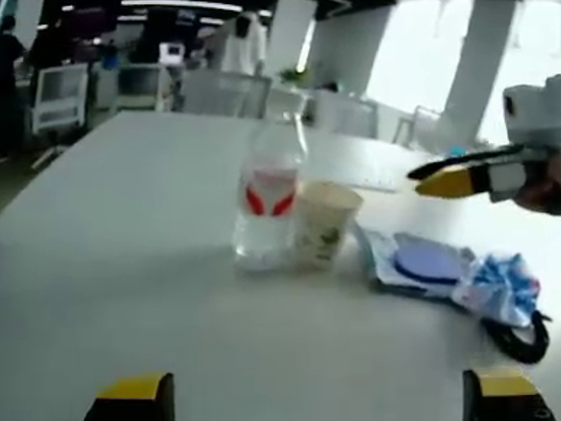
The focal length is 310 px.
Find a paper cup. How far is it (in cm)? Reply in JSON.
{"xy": [327, 206], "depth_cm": 29.2}
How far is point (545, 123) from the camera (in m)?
0.21
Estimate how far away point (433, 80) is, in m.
3.12
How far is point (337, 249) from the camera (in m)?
0.33
